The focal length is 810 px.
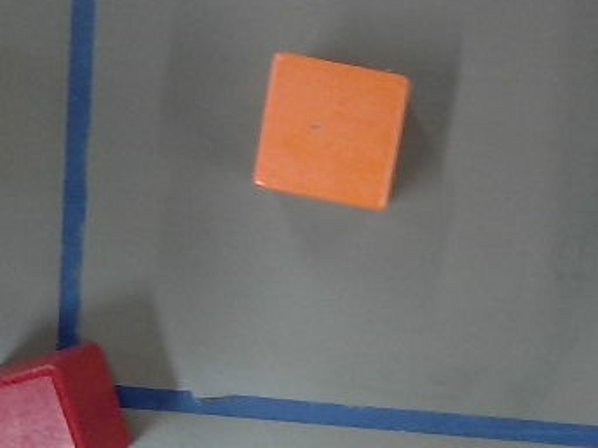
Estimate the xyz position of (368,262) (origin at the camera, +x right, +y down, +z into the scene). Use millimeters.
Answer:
(30, 16, 344)

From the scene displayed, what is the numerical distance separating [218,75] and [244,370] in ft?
0.41

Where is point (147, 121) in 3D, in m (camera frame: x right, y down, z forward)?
(-0.063, -0.043, 0.350)

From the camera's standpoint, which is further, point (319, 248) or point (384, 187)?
point (319, 248)

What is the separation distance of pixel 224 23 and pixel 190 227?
0.281ft

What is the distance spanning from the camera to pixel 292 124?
0.29m

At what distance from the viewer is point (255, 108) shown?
0.34 meters

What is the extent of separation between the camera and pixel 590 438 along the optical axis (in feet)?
1.11

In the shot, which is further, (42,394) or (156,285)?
(156,285)

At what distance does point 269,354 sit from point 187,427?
49 mm

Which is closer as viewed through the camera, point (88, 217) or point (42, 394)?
point (42, 394)

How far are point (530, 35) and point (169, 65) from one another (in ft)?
0.49

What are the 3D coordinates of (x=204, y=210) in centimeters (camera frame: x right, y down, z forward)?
(-4.0, -0.6, 34.9)

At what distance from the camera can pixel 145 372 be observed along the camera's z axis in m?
0.35

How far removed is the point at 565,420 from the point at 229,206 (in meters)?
0.17

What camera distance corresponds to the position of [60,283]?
357 mm

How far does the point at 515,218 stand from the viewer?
1.107ft

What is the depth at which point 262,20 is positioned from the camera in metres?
0.34

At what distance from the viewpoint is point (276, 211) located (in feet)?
1.14

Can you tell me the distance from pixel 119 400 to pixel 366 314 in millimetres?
114

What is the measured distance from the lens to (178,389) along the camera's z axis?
35.4 centimetres
